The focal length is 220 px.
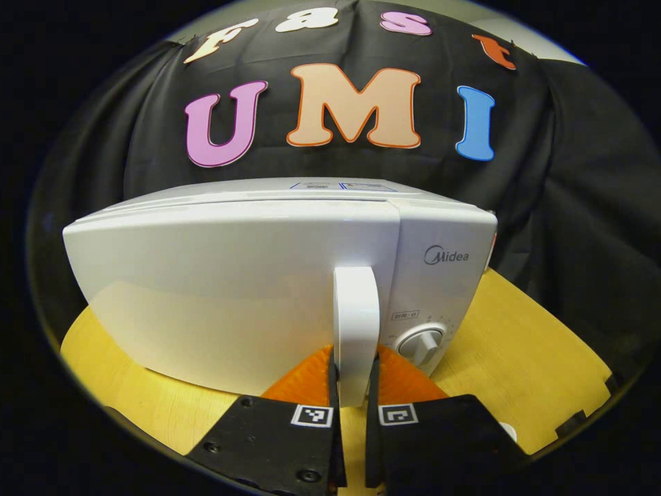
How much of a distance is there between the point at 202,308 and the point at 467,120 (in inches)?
27.59

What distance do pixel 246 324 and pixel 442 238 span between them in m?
0.136

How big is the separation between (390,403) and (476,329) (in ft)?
1.049

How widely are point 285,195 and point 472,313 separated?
392mm

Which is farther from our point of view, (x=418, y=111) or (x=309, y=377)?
(x=418, y=111)

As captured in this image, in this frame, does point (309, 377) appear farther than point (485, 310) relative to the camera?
No

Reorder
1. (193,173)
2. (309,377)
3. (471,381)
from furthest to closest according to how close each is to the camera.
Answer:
(193,173) → (471,381) → (309,377)

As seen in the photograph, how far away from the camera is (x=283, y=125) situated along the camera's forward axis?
478 millimetres

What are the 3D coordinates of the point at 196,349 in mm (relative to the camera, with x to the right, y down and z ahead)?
(-121, 99, 148)

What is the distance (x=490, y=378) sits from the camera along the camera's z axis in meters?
0.186

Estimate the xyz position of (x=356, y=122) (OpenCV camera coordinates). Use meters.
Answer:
(0.053, -0.349, 0.453)

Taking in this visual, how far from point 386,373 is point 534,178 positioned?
80.1cm

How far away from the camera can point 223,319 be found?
12.9cm

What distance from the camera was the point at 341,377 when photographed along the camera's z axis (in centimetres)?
10.8

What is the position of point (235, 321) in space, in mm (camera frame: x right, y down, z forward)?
(-64, 54, 129)

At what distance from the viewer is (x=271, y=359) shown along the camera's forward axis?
5.72 inches

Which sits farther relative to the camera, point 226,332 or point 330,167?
point 330,167

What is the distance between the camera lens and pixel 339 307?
9.7 cm

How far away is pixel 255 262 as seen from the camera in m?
0.112

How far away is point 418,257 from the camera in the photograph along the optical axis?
0.113 metres

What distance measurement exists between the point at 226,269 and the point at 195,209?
1.72 inches

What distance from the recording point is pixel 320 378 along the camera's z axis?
0.093 metres

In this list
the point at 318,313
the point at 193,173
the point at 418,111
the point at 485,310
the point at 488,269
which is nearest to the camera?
the point at 318,313
